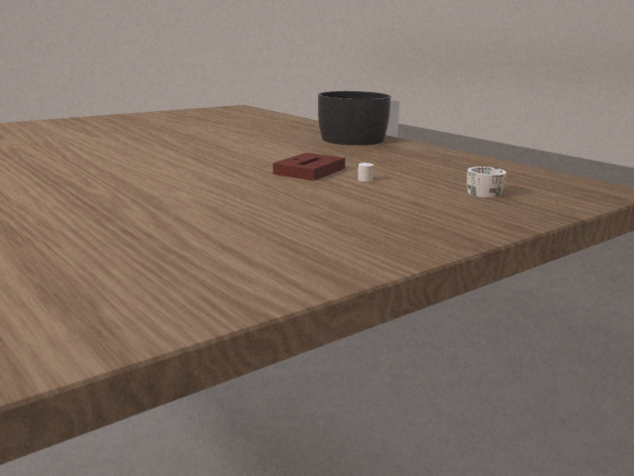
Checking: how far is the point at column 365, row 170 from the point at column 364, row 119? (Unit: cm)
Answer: 20.7cm
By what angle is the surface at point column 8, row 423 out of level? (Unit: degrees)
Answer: 90°
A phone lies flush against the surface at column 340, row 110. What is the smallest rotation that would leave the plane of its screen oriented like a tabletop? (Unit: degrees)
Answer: 88°
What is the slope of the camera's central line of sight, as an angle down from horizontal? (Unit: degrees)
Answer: 19°
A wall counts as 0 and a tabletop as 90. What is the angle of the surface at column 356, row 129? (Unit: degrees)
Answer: 9°
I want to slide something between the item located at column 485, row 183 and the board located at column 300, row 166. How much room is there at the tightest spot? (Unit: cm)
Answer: 15.3cm
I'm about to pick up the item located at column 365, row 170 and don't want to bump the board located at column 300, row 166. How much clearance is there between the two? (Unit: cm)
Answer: 3.6cm
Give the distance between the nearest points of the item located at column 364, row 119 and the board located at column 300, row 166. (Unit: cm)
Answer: 12.9cm
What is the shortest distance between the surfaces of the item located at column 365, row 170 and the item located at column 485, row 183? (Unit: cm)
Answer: 10.2cm
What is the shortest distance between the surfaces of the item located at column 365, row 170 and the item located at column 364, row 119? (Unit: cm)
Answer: 18.8cm
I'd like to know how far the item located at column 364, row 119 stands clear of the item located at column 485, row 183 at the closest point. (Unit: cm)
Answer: 24.7cm
